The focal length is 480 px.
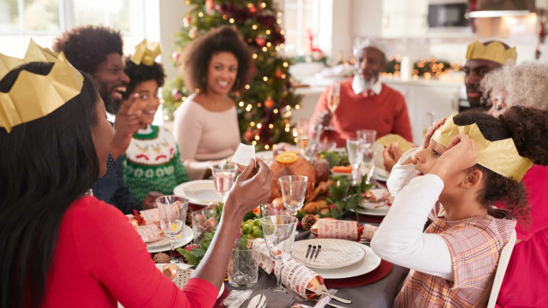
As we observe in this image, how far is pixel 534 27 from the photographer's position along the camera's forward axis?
18.7 ft

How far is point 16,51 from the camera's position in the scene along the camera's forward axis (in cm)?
420

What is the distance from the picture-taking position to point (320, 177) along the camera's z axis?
2.09 m

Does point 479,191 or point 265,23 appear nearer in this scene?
point 479,191

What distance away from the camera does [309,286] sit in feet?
3.89

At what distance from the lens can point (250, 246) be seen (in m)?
1.31

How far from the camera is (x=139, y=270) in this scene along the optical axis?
0.89m

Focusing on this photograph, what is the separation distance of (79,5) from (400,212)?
4.30 metres

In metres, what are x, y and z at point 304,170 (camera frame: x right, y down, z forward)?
(0.12, 0.07, 1.96)

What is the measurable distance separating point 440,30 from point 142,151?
5.28m

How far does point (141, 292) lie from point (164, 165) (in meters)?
1.58

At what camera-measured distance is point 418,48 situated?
7246mm

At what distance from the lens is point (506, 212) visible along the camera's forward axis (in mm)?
1393

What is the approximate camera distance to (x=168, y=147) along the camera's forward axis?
2471mm

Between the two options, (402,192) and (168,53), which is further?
(168,53)

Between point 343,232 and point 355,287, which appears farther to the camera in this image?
point 343,232

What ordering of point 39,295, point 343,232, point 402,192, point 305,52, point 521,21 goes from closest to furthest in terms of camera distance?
point 39,295
point 402,192
point 343,232
point 521,21
point 305,52

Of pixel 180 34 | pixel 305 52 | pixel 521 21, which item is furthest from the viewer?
pixel 305 52

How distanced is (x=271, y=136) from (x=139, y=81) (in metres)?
2.23

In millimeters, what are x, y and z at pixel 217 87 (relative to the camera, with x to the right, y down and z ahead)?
(-375, -444, 3242)

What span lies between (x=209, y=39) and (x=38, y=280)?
265 cm

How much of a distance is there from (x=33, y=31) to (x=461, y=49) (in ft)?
17.3

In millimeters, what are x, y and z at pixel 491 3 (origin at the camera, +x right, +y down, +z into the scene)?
(2596, -1790, 5770)
